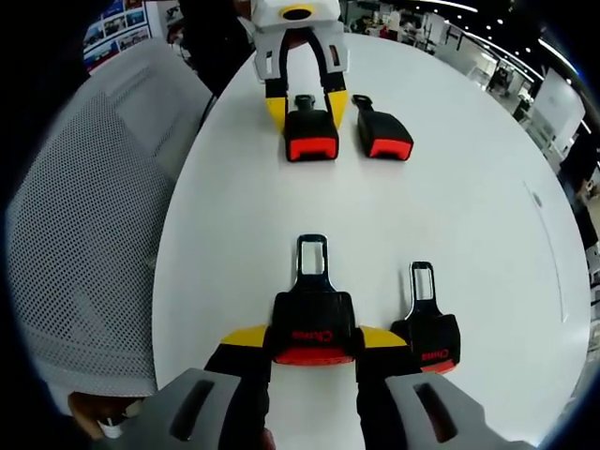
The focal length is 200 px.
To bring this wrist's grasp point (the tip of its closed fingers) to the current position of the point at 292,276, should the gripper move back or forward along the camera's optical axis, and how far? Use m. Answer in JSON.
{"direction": "forward", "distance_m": 0.020}

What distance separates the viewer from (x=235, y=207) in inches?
6.79

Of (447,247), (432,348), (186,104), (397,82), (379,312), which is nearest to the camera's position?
(432,348)

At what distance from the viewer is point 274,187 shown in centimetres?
18.1

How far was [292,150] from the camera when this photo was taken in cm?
18.0

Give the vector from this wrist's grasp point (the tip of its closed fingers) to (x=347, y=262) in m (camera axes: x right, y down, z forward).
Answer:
(0.028, -0.038, 0.024)

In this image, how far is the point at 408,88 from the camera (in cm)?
30.7

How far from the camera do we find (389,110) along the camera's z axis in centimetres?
25.0

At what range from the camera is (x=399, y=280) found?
0.142 meters

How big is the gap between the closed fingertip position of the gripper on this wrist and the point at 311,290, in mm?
24

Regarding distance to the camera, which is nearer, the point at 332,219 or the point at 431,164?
the point at 332,219

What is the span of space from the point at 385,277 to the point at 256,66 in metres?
0.240

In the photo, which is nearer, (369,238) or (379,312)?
(379,312)

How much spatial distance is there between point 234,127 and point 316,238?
0.639ft

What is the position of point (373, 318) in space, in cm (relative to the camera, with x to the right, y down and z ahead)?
(5.0, 6.3, 13.0)

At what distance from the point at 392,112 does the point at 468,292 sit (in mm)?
267

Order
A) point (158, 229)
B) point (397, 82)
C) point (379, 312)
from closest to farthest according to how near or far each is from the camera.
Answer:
point (379, 312) < point (158, 229) < point (397, 82)

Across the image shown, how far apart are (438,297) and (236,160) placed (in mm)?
239

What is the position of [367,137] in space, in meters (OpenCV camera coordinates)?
(0.065, -0.099, 0.183)

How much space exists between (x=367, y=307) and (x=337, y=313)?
35 mm

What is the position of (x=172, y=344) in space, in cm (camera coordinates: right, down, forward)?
(-11.0, 9.3, 11.8)

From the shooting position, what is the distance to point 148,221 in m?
0.173

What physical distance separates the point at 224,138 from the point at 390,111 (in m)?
0.248

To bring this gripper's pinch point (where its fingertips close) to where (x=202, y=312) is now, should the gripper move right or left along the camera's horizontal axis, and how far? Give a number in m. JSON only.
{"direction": "left", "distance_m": 0.085}

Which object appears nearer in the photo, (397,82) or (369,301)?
(369,301)

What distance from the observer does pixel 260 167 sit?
0.193 m

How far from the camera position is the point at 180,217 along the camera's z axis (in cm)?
16.9
